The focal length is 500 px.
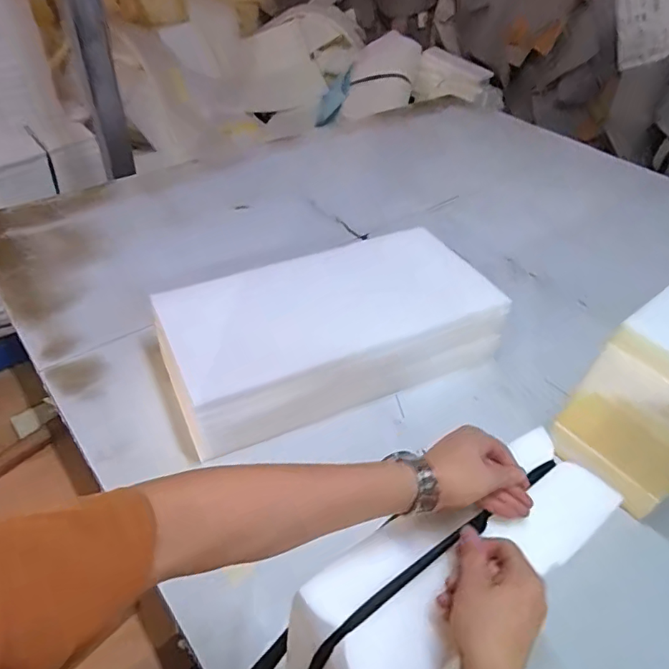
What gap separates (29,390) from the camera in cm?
122.8

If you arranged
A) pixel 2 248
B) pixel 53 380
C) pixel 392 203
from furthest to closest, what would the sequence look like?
pixel 392 203, pixel 2 248, pixel 53 380

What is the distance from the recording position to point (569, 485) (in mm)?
590

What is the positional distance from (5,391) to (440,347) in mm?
1065

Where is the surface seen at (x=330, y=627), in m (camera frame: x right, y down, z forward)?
(-0.004, 0.267, 0.458)

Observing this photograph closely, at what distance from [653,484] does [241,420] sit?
0.695 meters

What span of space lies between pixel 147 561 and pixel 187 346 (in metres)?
0.752

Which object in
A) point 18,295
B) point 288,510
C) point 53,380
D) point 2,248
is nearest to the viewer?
point 288,510

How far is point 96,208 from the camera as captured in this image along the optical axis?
4.847ft

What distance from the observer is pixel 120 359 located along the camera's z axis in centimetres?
110.6

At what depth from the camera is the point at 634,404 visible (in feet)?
2.692

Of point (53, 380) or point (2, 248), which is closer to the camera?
point (53, 380)

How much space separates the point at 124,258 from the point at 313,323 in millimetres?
620

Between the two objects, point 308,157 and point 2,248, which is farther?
point 308,157

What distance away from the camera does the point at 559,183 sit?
1.984 metres

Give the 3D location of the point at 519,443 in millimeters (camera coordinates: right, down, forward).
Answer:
(223, 131, 607)

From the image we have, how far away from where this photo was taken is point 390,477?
467 millimetres

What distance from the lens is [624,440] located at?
846 millimetres

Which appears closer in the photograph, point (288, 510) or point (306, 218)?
point (288, 510)

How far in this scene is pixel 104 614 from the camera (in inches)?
12.40

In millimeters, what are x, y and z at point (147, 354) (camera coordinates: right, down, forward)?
(-422, 46, 1124)

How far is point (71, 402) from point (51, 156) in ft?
6.250

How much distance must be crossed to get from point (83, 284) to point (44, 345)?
20.2 centimetres
